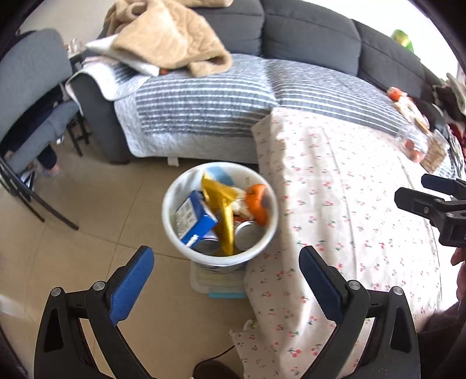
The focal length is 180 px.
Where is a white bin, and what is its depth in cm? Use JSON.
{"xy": [243, 177], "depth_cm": 33.1}
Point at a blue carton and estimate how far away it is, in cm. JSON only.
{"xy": [194, 217], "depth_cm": 25.0}
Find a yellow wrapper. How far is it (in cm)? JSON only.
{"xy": [219, 195], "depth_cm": 25.3}
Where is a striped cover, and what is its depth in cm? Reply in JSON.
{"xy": [177, 105], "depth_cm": 47.6}
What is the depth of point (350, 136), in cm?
37.1
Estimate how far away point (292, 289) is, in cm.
19.3
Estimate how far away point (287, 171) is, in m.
0.305
